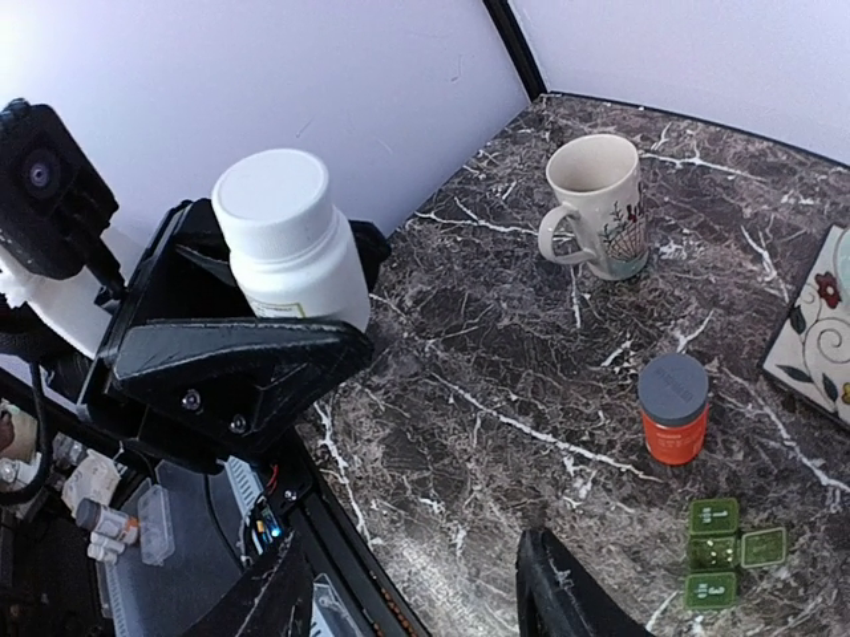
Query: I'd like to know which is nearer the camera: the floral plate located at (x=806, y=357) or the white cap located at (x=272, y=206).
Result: Should be the white cap.
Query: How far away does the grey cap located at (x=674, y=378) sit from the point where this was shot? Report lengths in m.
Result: Estimated at 0.276m.
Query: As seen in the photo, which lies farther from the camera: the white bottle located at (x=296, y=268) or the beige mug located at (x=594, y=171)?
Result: It's the beige mug.
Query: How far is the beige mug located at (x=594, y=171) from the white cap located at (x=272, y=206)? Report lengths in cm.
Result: Somewhere around 41.2cm.
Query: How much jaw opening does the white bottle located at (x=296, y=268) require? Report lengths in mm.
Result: I'd estimate 32mm.
